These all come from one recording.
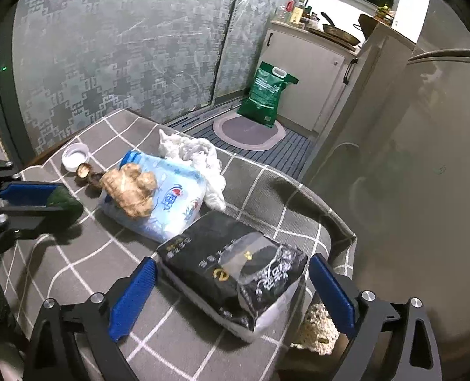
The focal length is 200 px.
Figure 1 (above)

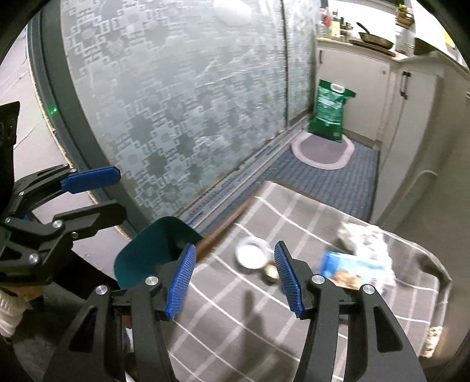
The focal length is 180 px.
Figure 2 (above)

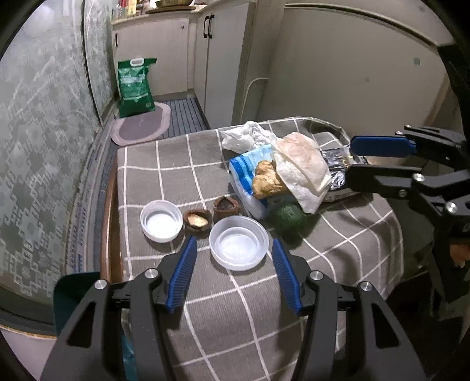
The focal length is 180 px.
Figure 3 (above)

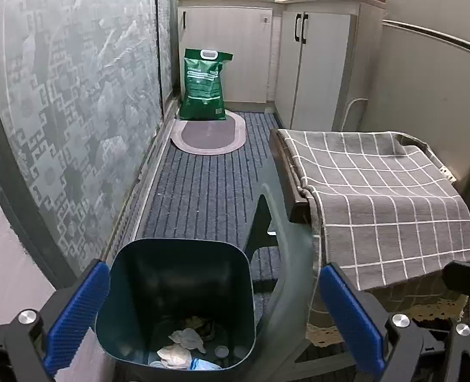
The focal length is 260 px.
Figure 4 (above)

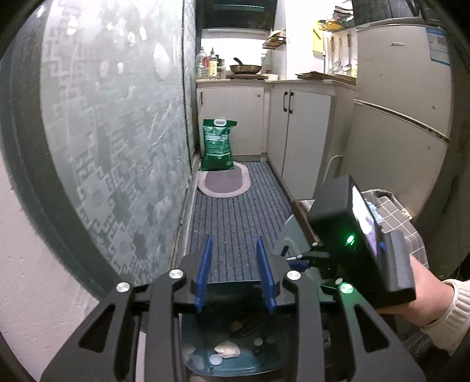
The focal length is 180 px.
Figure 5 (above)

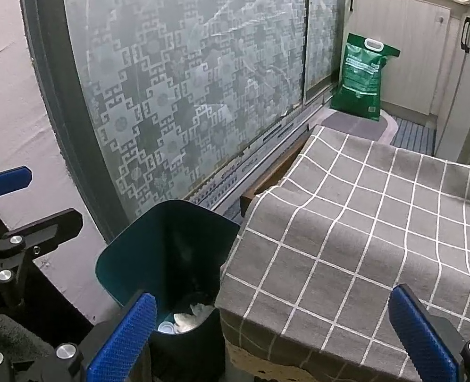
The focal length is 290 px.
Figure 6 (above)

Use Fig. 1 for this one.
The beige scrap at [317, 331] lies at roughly 9.4 centimetres from the camera.
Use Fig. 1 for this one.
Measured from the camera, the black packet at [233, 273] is 8.8 centimetres away.
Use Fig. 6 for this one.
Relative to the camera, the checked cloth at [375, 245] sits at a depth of 20.4 centimetres.
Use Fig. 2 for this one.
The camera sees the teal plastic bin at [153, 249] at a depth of 45.4 centimetres.
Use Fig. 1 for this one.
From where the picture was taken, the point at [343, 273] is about 12.3 centimetres away.
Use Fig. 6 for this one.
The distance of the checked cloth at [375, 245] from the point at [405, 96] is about 142.4 centimetres.
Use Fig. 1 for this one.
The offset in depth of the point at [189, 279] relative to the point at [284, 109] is -119.1 centimetres.
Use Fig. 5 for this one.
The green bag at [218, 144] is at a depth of 137.8 centimetres.
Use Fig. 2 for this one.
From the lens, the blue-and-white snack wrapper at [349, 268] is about 12.7 centimetres away.
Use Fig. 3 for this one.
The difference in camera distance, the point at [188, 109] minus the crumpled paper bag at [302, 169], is 100.1 centimetres.
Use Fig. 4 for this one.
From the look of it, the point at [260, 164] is 115.7 centimetres from the camera.
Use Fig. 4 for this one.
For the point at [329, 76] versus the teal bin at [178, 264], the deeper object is the point at [329, 76].
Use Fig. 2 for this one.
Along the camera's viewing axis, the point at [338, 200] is 75.7 centimetres out.
